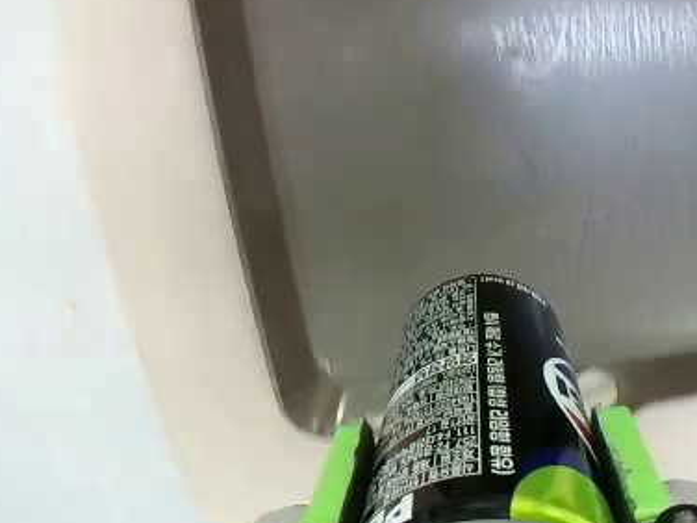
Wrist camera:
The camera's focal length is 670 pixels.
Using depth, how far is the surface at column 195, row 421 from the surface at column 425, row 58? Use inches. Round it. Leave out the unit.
10
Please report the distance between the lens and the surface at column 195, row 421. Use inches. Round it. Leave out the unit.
16
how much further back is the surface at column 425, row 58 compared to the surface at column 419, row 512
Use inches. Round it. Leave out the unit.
8
